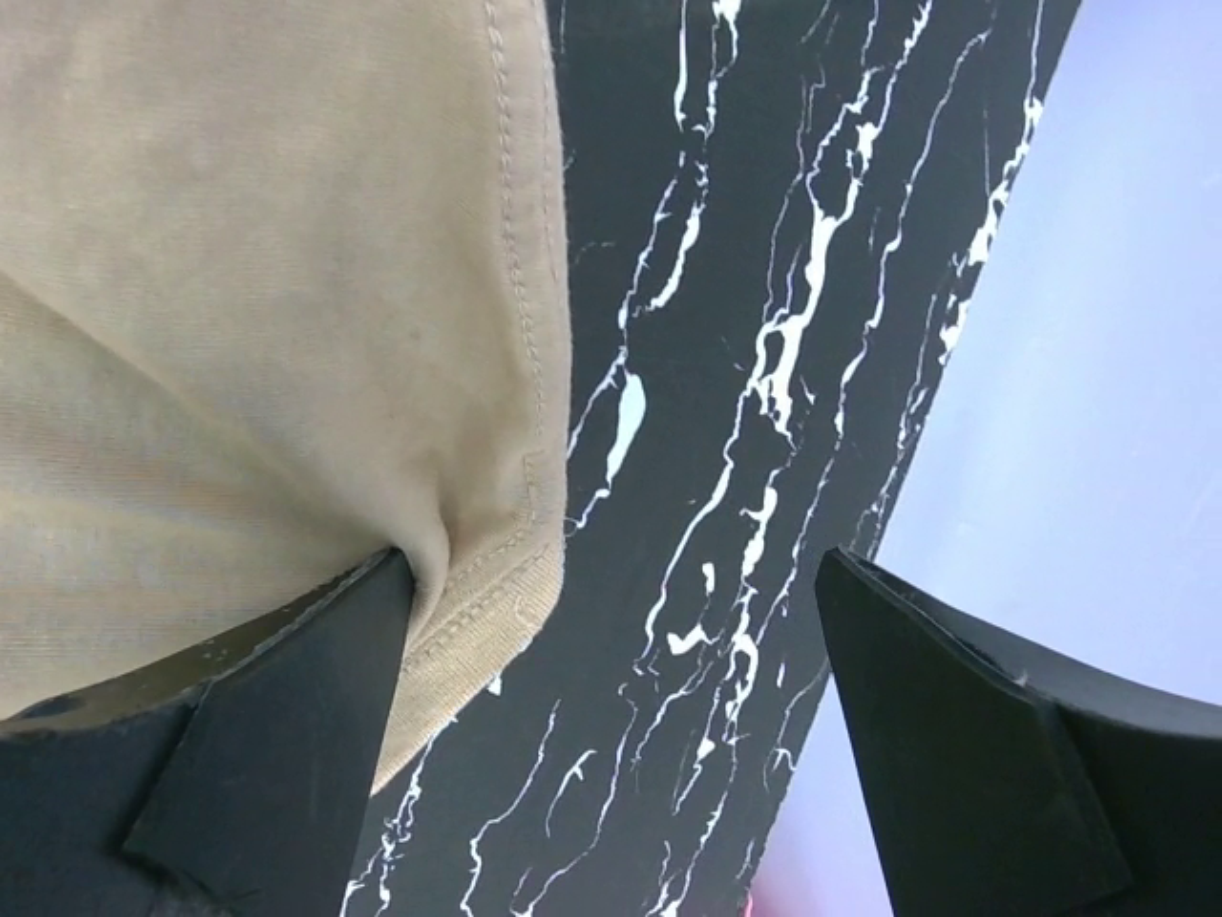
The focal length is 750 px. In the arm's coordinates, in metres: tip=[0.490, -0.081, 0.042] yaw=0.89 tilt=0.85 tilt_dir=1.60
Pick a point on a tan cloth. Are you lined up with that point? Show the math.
Tan cloth: at (287, 306)
Where the gripper would land if lowered straight down: (560, 537)
Gap right in the image ≈ -0.046 m
Gap up in the image ≈ 0.053 m
Image right, in the arm's axes = (cos(yaw), sin(yaw)) = (cos(0.89), sin(0.89)) = (0.629, 0.777)
Image up, in the arm's axes = (-sin(yaw), cos(yaw)) = (-0.777, 0.629)
Move = gap right · image right + gap up · image up = -0.046 · (0.629, 0.777) + 0.053 · (-0.777, 0.629) = (-0.070, -0.002) m
Target = tip + move = (0.490, -0.081) + (-0.070, -0.002) = (0.420, -0.083) m
Distance to move = √((-0.070)² + (-0.002)²) = 0.070 m
Lined up (within 0.02 m)? 0.070 ≥ 0.02, so no
